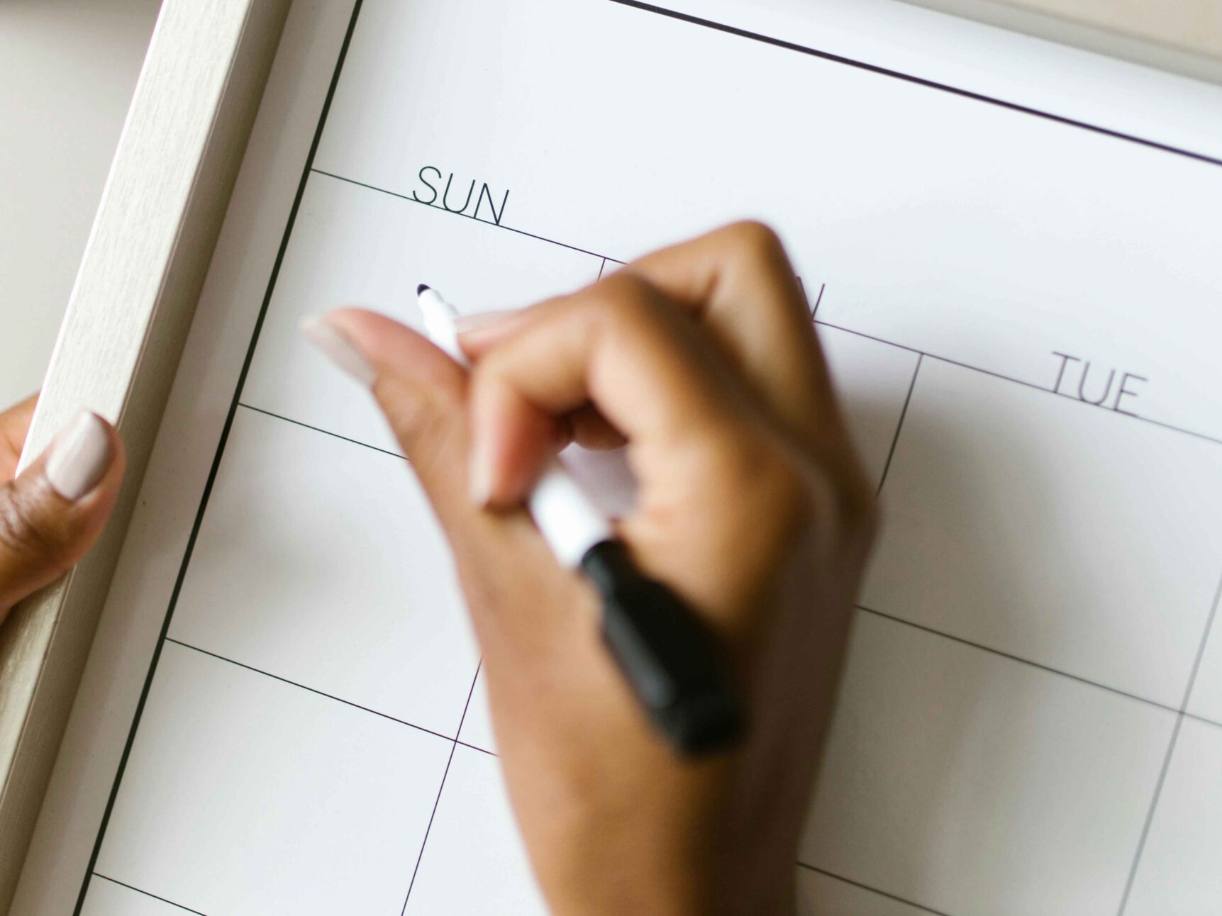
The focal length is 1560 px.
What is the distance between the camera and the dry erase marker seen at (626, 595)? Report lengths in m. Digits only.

0.328

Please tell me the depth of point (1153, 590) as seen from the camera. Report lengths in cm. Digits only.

39.7

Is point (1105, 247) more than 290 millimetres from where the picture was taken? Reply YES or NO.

YES

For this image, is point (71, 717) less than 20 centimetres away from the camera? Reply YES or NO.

NO

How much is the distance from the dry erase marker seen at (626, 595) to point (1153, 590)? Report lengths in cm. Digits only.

15.7

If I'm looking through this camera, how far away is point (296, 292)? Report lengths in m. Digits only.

0.418

